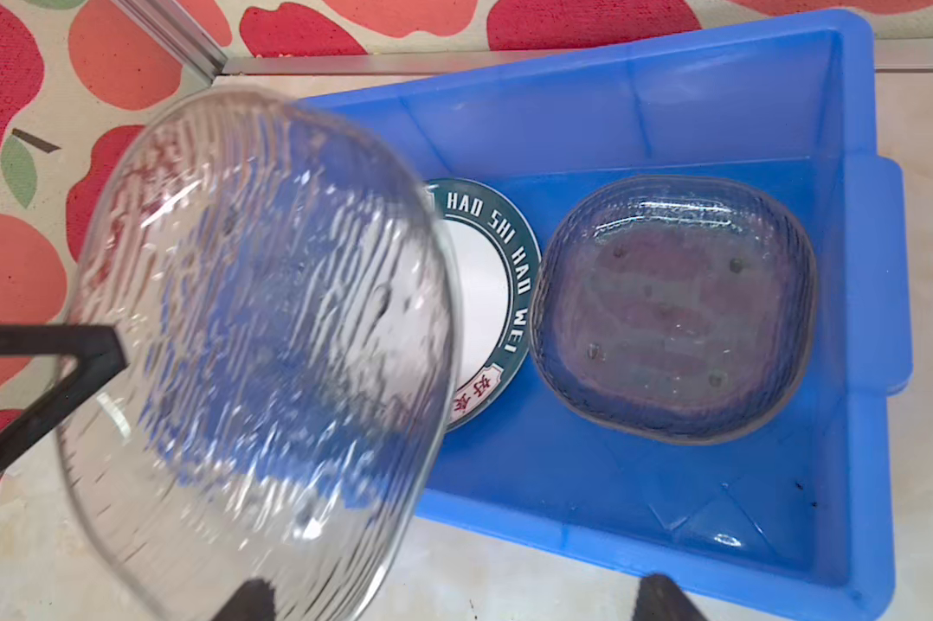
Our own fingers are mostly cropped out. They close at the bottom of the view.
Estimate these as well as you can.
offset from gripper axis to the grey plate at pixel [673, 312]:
right: 12.8 cm; down: 7.6 cm
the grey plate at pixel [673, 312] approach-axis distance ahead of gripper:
22.2 cm
